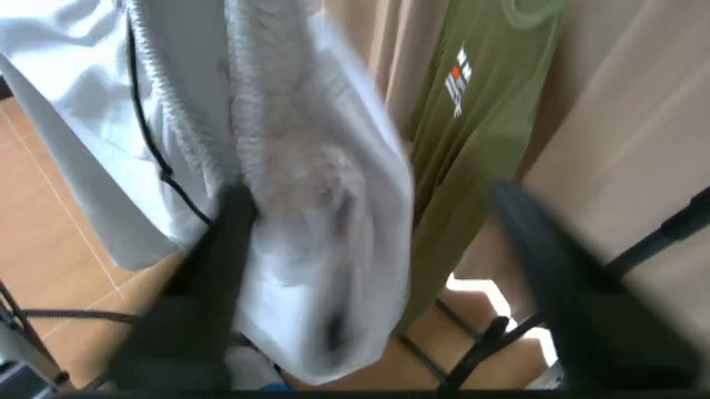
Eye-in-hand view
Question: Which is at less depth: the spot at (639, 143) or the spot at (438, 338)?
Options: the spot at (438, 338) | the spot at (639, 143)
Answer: the spot at (639, 143)

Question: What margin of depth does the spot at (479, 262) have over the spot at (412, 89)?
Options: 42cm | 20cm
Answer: 20cm

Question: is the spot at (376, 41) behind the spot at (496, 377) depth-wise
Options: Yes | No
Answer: No

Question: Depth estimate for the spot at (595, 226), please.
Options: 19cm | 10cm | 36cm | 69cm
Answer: 69cm

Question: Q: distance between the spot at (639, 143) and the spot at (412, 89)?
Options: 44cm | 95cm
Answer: 44cm

